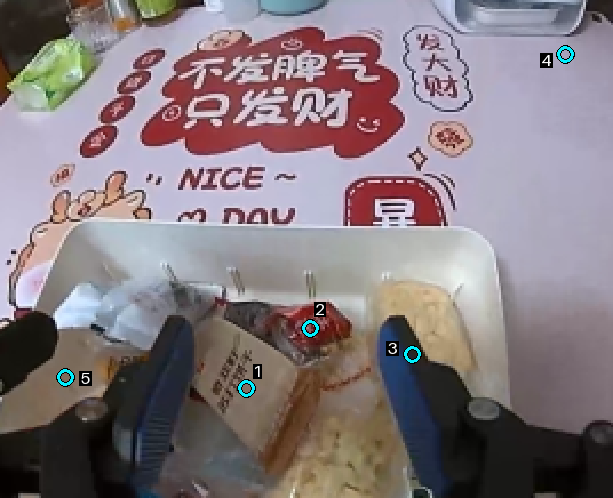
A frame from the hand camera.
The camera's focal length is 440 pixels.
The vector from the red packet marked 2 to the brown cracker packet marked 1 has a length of 5.5 centimetres.
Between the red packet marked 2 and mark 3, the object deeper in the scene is the red packet marked 2.
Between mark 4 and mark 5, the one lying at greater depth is mark 4.
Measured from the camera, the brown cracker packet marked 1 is 25.1 centimetres away.
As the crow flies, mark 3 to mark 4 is 64.6 centimetres.
